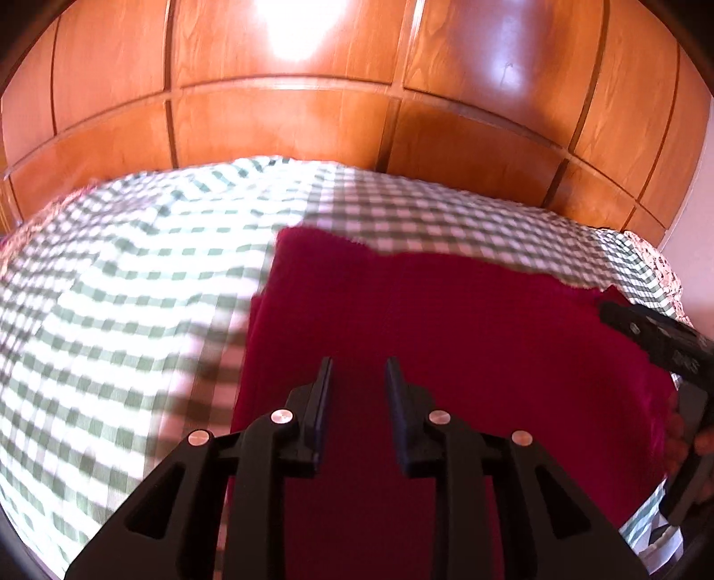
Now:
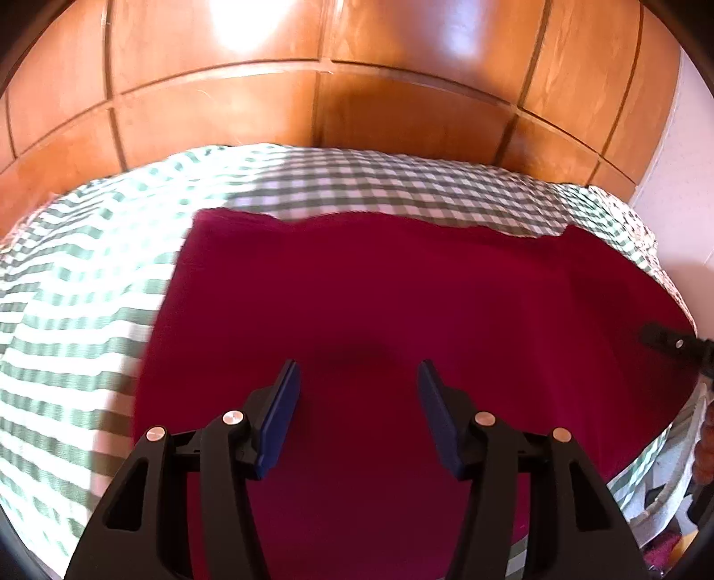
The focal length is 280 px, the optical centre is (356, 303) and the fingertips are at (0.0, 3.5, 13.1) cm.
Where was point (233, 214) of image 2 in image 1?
[330, 239]
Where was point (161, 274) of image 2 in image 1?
[237, 288]
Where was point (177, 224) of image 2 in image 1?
[252, 236]
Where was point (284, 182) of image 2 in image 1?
[363, 208]
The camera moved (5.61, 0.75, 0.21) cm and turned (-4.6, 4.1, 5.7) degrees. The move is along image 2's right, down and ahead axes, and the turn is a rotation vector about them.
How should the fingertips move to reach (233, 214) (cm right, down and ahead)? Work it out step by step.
Match in image 1: (330, 239)
Lens distortion: too large to triangulate
Depth by eye ≈ 19.7 cm
Right of the camera ≈ -9.7 cm
Down from the camera ≈ -7.0 cm
Offset = (right, down, depth) - fingertips = (-9.7, -7.0, 19.7) - (0.0, 3.5, 13.1) = (-9.7, -10.5, 6.6) cm
Is that point where the fingertips would close? no
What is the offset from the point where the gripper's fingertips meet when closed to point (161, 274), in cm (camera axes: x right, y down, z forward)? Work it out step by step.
Match in image 1: (237, 288)
Lens distortion: too large to triangulate
Depth by eye ≈ 18.9 cm
Right of the camera ≈ -16.1 cm
Down from the camera ≈ -2.5 cm
Offset = (right, down, depth) - fingertips = (-16.1, -2.5, 18.9) - (0.0, 3.5, 13.1) = (-16.1, -6.0, 5.8) cm
Is that point where the fingertips would close? no
